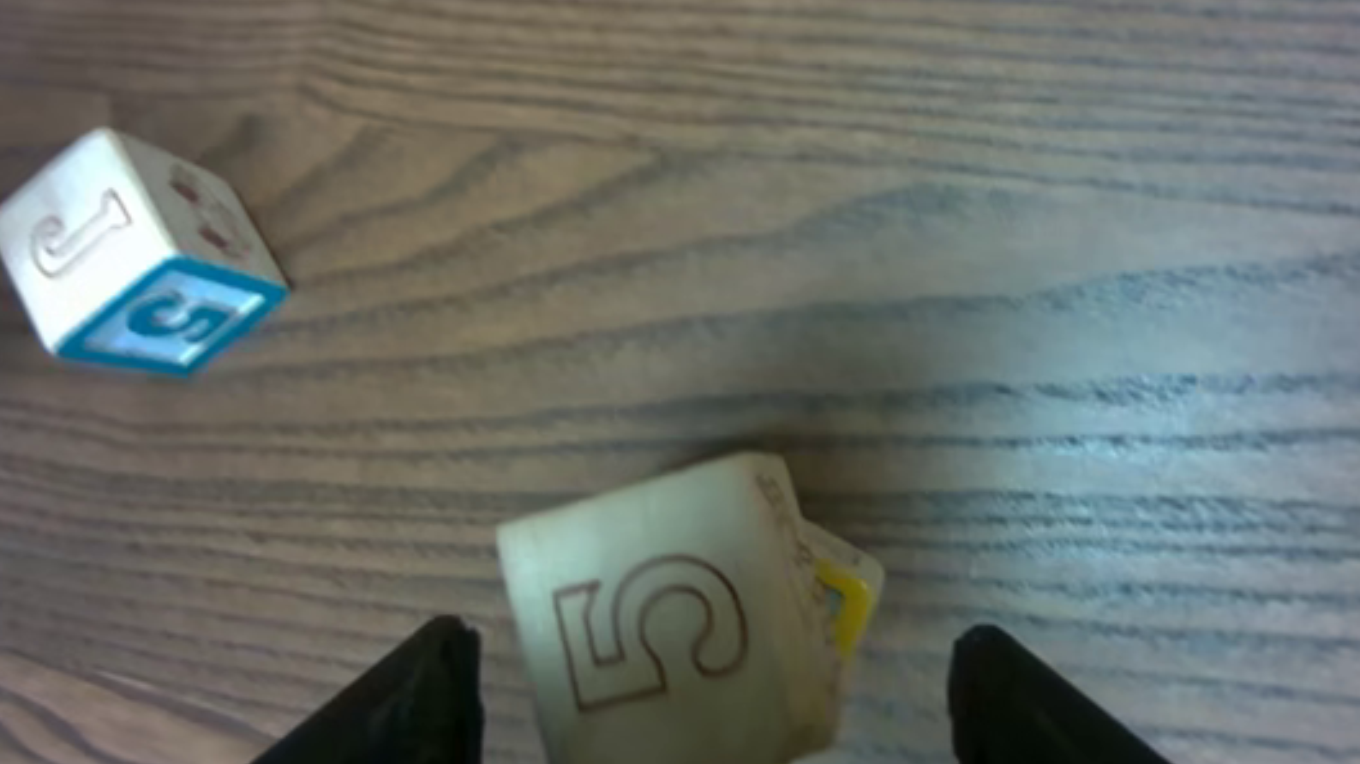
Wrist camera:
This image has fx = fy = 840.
- how wide the cube seen at x=134, y=255 is? Give it in metres. Return JSON.
- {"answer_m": 0.043}
- What's the range from the camera to the cube seen at x=134, y=255? Give it in metres. Return JSON.
- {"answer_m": 0.142}
